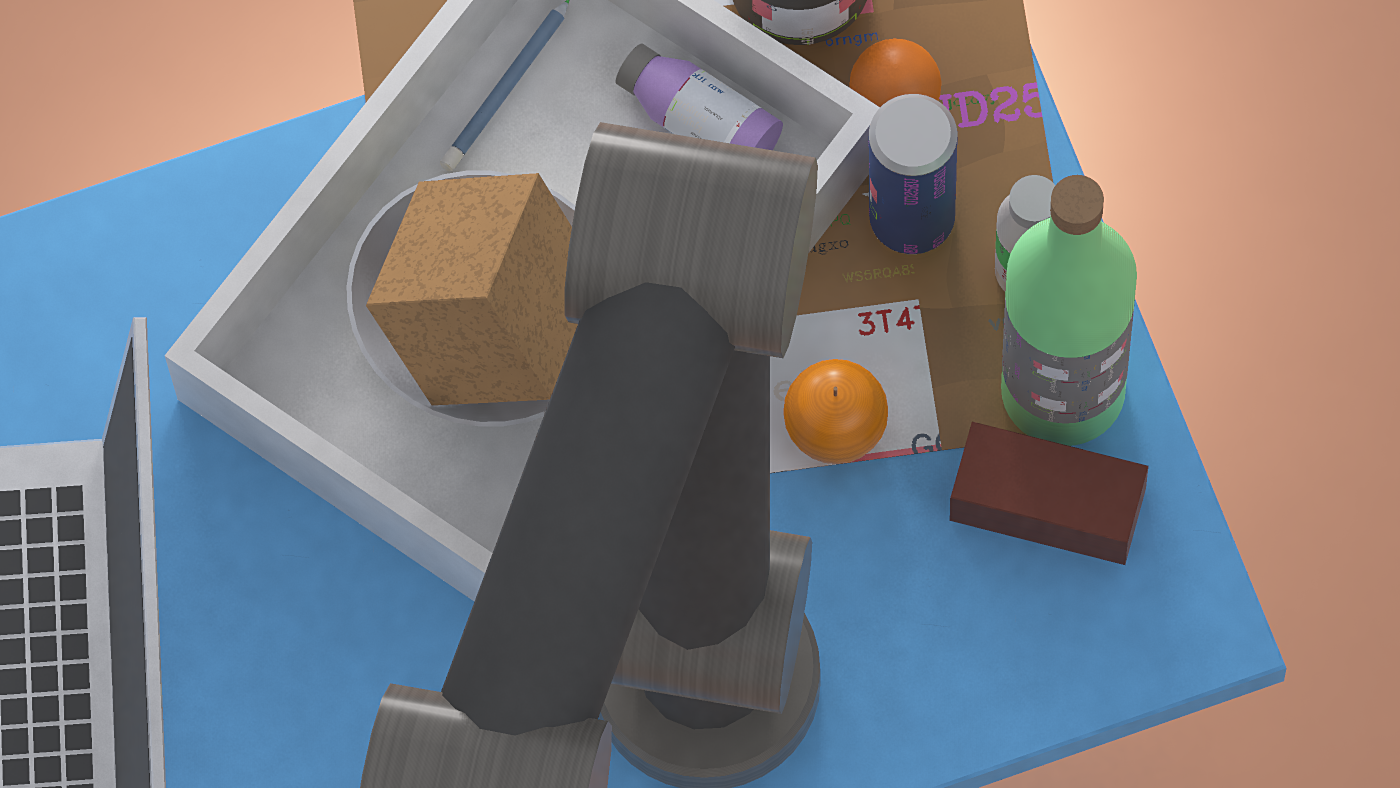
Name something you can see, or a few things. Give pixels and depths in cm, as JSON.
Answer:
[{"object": "ball", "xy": [895, 72], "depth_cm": 386.0}]

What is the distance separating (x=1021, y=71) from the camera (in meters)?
3.919

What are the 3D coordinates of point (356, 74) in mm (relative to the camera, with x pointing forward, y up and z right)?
(4842, 246, -264)

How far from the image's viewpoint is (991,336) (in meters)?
3.857

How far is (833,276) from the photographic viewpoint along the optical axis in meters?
3.874

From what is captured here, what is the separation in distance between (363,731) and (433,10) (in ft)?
1.556

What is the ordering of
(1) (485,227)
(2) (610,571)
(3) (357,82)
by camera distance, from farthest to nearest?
(3) (357,82) > (1) (485,227) > (2) (610,571)

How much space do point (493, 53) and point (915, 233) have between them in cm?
29.8

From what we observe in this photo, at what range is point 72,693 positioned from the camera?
3.780 metres

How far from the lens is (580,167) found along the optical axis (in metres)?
3.901

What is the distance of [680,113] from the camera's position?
3871 mm

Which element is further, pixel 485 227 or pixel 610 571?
pixel 485 227

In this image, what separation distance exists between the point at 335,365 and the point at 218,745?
251 millimetres

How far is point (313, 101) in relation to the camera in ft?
15.862

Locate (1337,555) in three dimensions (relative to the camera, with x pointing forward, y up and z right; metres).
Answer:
(4.682, -0.120, 0.474)

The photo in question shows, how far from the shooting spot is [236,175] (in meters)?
3.910

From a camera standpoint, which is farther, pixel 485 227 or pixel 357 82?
pixel 357 82

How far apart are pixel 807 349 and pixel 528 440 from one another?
0.180 m
